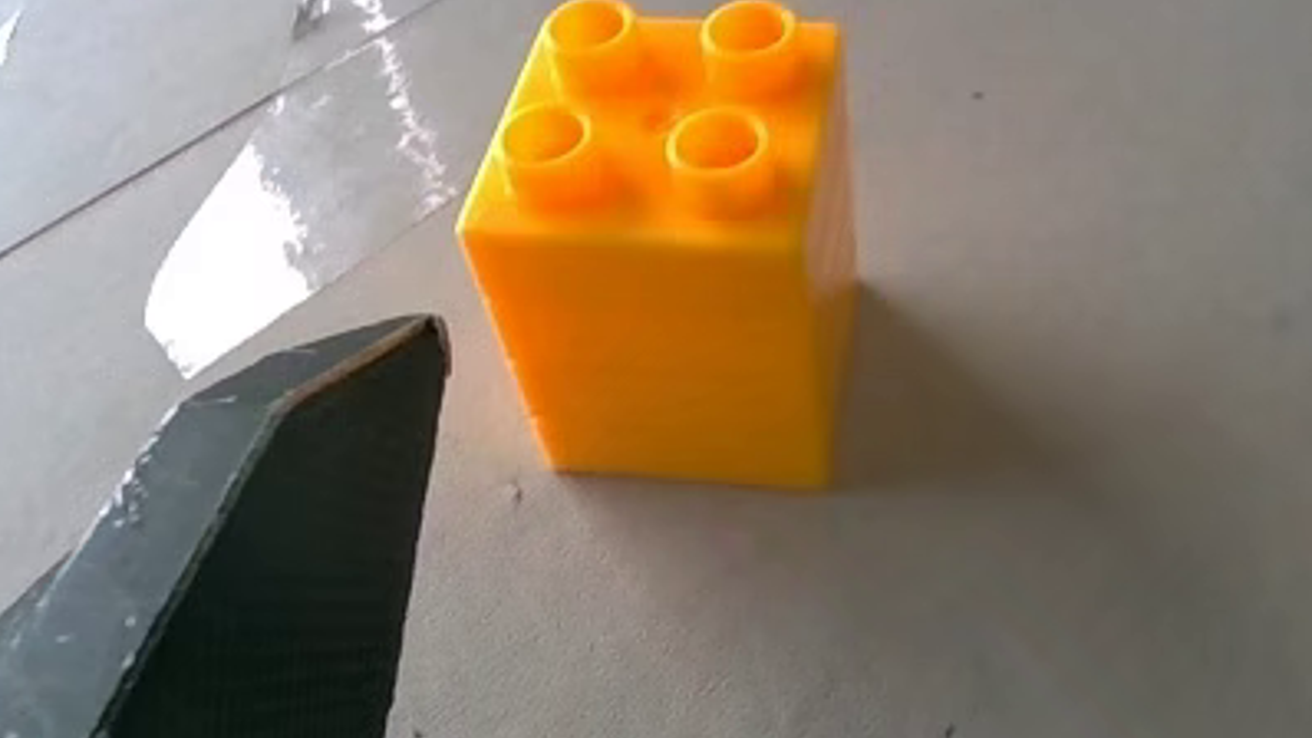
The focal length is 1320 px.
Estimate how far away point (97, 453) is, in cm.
14.1
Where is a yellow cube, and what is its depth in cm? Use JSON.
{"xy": [660, 205], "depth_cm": 11.5}
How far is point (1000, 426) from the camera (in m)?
0.14
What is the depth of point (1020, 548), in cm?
12.6
